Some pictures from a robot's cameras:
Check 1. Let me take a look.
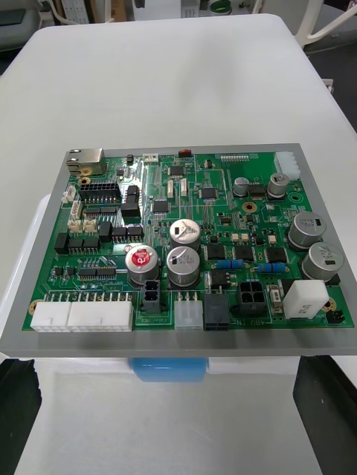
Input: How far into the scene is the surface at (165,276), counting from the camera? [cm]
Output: about 16.5cm
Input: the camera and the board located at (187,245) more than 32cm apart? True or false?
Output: false
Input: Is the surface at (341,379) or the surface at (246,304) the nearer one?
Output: the surface at (341,379)
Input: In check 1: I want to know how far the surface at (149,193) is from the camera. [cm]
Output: about 20.8cm
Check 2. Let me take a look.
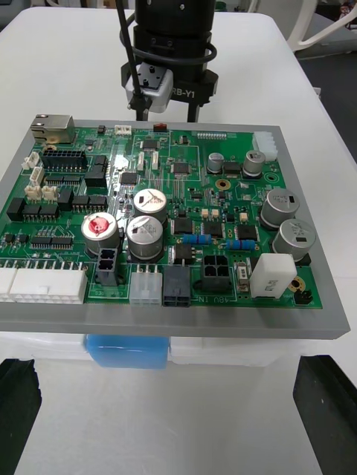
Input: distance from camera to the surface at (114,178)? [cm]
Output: about 18.7cm
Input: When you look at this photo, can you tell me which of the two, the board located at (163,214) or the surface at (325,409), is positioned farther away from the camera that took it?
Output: the board located at (163,214)
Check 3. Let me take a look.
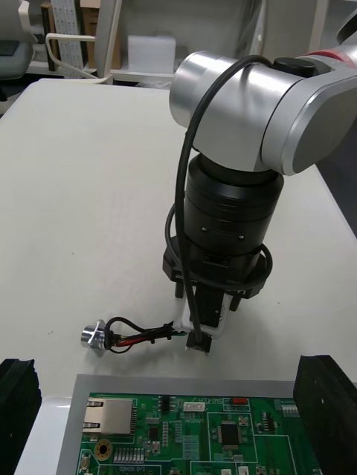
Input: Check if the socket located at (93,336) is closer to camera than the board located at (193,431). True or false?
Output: false
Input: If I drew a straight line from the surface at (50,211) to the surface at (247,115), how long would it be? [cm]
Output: about 38.3cm
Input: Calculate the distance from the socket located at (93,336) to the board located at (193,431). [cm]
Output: about 19.9cm
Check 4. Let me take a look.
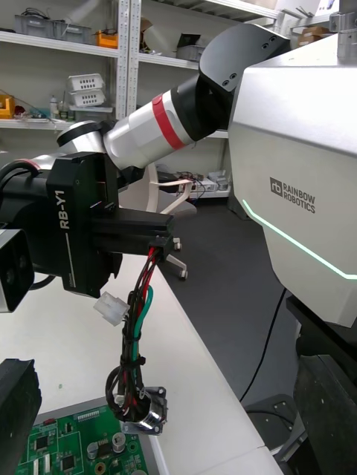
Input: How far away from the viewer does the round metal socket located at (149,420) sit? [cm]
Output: about 20.2cm
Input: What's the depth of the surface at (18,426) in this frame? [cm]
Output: about 9.1cm
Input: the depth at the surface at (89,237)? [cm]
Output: about 21.7cm
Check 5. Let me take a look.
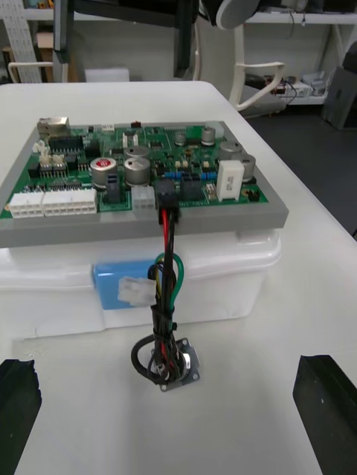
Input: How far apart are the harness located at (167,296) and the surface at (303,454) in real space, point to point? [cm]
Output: about 16.8cm
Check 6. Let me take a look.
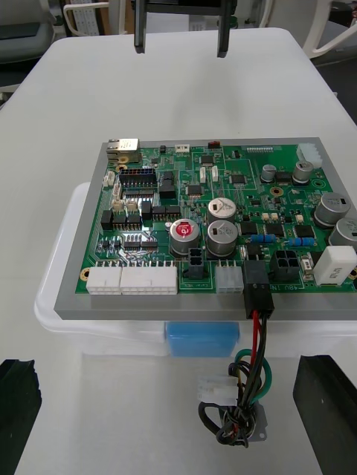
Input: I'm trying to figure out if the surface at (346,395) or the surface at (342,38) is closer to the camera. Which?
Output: the surface at (346,395)
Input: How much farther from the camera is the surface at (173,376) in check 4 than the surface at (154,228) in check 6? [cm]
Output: 35.0cm
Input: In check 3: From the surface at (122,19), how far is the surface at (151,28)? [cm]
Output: about 23.7cm
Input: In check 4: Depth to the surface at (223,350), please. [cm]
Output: about 170.1cm
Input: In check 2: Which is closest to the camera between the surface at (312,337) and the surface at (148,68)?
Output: the surface at (312,337)
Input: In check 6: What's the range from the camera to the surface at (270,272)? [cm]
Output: about 16.9cm
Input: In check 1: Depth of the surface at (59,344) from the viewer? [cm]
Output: about 14.7cm
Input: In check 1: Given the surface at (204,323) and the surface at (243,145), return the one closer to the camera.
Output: the surface at (204,323)
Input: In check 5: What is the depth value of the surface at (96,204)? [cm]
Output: about 18.1cm
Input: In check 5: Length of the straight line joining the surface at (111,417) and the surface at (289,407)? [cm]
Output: about 14.5cm
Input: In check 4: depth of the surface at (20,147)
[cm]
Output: about 265.3cm
